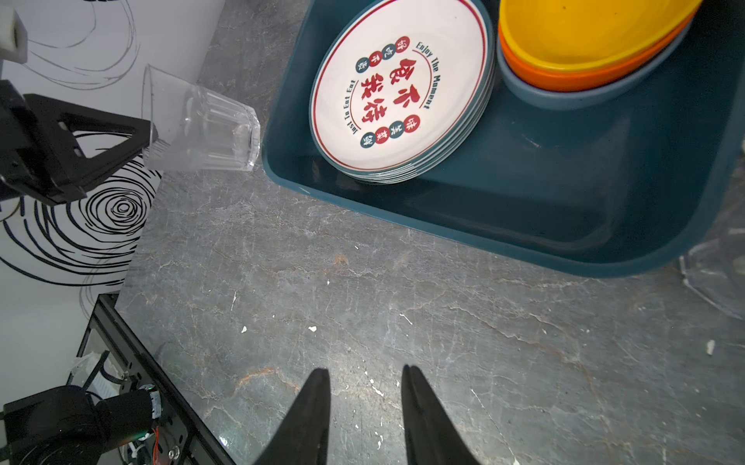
Prompt: After flipping this image so left swaps with right, is the orange bowl at (544,80) on the right or left?
Response: left

Prompt: Scanning sideways across the image, starting from which edge, left or right, would the orange bowl at (544,80) turn up sooner?
Response: right

